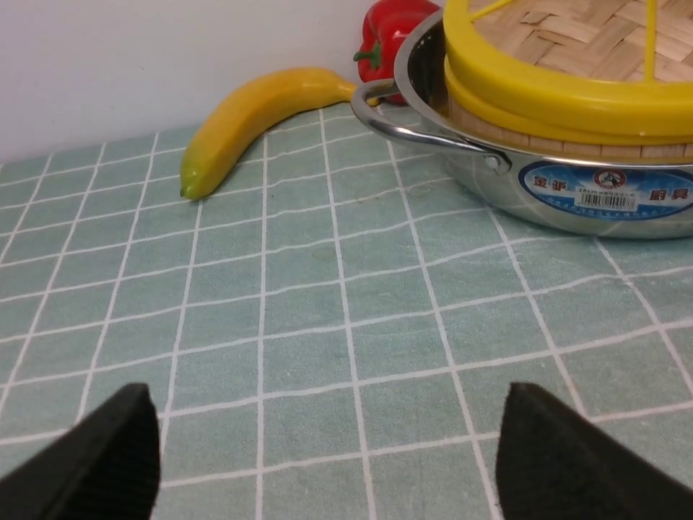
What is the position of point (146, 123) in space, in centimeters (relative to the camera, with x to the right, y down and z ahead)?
(-17.1, -11.7, 55.3)

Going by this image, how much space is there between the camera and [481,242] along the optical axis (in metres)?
0.368

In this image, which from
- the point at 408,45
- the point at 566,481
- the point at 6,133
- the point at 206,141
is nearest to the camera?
the point at 566,481

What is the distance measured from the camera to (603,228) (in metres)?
0.341

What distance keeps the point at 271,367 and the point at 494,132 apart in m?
0.166

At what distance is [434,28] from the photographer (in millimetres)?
403

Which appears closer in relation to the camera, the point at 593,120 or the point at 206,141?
the point at 593,120

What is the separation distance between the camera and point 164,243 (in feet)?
1.377

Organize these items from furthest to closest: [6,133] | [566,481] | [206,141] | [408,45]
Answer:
[6,133]
[206,141]
[408,45]
[566,481]

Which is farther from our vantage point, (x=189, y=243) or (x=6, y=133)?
(x=6, y=133)

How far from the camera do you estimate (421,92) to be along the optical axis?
0.381 m

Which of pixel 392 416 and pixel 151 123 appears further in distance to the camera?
pixel 151 123

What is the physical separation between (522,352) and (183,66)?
0.367m

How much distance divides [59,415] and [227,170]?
0.213m

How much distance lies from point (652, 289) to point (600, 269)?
2.6cm

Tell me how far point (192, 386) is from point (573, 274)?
19.9 cm

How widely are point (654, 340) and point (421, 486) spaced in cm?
12.5

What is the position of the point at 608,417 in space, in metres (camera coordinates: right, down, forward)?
(0.106, 0.064, 0.270)

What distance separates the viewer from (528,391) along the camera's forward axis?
11.1 centimetres

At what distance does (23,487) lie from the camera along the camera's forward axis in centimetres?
7.9

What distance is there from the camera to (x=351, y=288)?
1.168 feet

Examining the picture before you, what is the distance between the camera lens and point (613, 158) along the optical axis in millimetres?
301

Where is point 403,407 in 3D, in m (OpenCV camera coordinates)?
(0.025, 0.065, 0.289)
